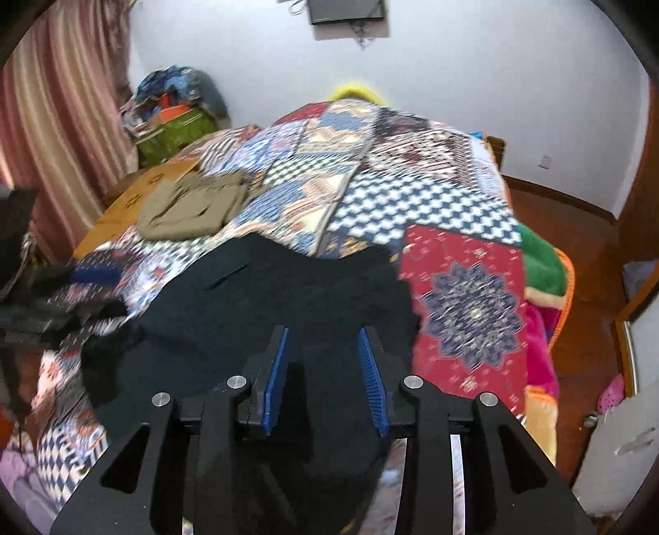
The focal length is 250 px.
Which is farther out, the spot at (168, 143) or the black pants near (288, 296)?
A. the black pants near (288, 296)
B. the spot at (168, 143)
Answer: B
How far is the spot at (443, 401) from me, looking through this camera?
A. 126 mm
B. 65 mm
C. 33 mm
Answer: B
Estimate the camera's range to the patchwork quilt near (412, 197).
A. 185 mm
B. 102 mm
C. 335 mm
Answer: C
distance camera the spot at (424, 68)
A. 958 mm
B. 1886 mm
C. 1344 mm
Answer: A
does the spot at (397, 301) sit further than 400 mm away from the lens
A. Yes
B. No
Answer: B
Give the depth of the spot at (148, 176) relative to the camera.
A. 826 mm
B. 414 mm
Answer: A
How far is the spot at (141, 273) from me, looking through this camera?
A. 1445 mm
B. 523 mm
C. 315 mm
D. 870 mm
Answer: C
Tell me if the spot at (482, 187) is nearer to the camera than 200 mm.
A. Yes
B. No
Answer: B
